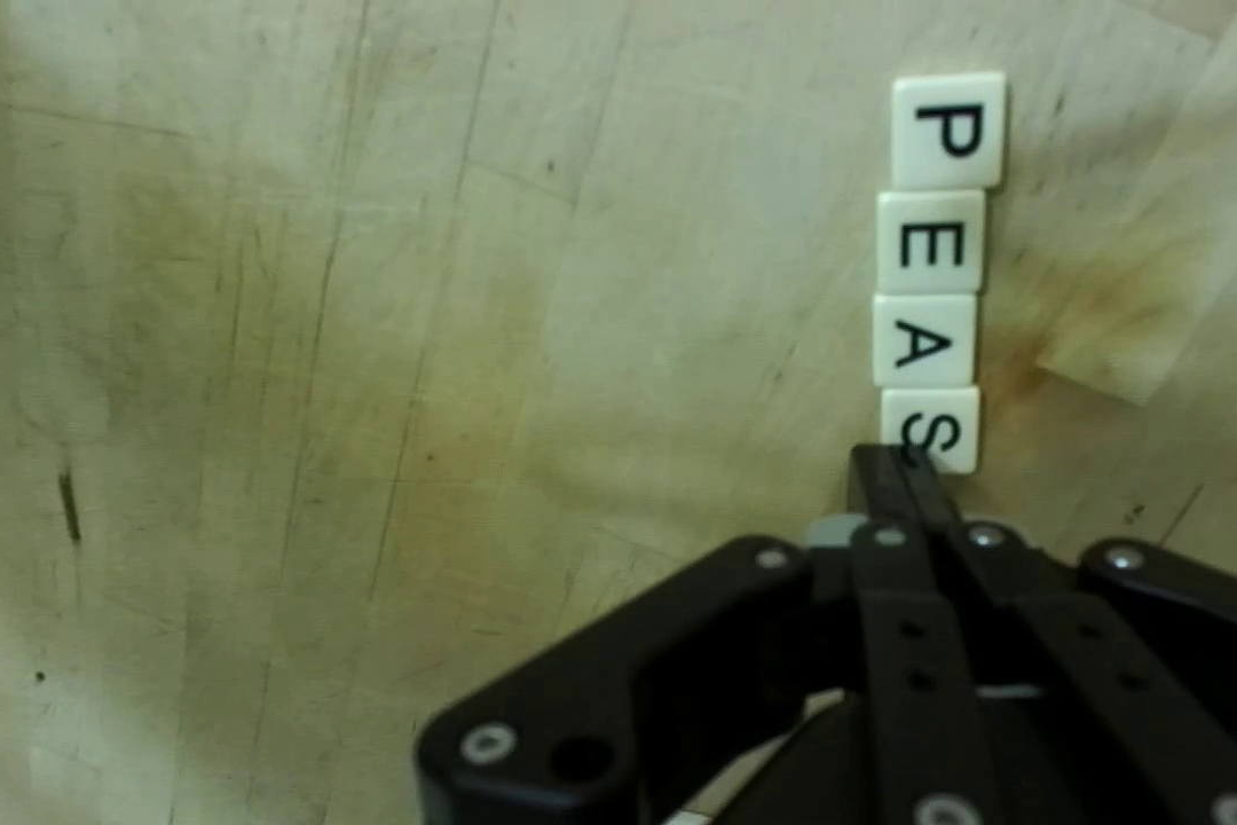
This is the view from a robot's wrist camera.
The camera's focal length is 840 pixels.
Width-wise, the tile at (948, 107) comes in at 1.9 centimetres.
